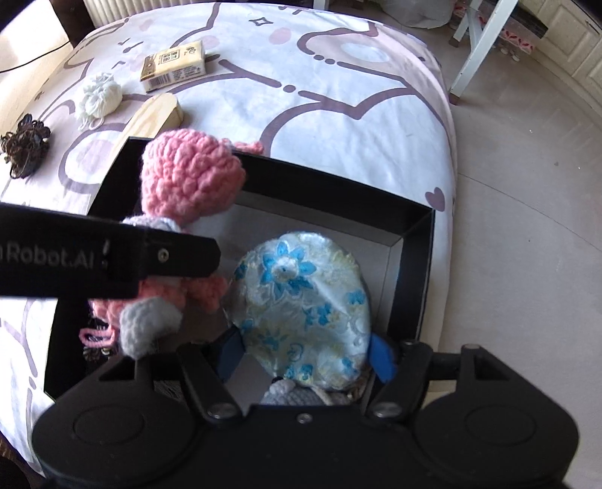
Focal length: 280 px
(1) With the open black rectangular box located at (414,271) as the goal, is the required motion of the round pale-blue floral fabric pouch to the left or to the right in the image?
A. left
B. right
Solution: B.
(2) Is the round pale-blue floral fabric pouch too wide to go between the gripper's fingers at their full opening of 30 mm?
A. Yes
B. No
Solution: A.
